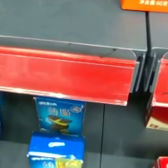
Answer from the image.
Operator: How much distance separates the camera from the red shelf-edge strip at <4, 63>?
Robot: 0.226 metres
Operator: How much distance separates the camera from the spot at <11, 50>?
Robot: 0.221 metres
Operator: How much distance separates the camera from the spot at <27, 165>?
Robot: 0.552 metres
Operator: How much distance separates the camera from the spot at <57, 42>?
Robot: 0.225 metres
